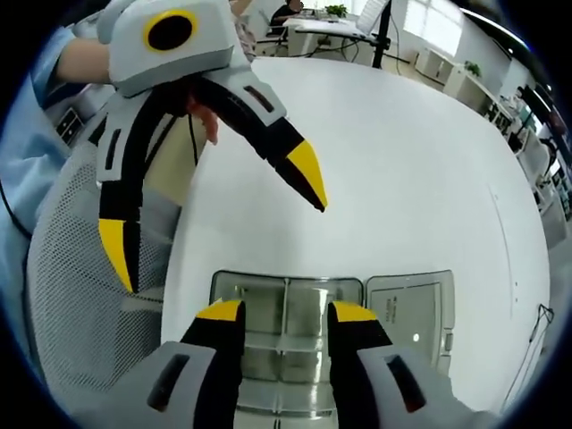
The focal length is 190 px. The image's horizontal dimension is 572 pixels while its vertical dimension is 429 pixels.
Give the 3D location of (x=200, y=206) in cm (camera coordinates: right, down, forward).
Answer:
(-10.4, -1.5, 21.2)

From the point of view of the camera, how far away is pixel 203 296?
16.8 cm

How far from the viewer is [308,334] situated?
15.1cm

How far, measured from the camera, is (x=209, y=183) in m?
0.23

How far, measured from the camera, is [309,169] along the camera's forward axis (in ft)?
0.40

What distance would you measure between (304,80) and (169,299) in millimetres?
470

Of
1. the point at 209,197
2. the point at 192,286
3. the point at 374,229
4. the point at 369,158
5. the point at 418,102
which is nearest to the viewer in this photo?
the point at 192,286

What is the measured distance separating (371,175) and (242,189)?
165mm

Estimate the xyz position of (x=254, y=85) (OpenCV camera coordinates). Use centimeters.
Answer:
(-2.2, -9.0, 10.3)

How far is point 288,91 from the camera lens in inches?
12.55

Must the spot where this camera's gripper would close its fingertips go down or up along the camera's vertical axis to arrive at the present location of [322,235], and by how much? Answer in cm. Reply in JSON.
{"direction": "up", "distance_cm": 4.5}

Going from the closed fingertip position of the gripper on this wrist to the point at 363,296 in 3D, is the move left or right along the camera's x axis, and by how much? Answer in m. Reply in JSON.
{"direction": "right", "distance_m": 0.054}

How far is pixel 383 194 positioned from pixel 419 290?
12.4 cm

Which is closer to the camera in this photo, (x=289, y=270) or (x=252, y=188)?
(x=289, y=270)

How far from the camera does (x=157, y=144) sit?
1.29 metres

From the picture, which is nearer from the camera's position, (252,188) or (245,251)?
(245,251)

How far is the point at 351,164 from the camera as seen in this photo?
0.23 m

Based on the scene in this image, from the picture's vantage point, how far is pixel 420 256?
178mm

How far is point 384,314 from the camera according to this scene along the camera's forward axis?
132 millimetres

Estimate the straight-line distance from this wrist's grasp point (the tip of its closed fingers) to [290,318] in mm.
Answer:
45

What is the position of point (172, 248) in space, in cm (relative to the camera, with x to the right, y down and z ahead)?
(-13.4, 3.5, 19.0)

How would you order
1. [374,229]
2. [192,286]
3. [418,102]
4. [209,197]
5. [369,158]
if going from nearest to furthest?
1. [192,286]
2. [374,229]
3. [209,197]
4. [369,158]
5. [418,102]

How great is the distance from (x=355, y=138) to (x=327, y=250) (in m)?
0.18

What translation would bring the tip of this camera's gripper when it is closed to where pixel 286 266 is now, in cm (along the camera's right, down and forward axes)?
(-0.5, -1.5, 5.5)

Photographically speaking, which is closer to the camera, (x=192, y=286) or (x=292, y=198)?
(x=192, y=286)

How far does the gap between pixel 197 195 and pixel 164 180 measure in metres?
1.26

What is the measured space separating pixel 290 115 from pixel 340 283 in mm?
267
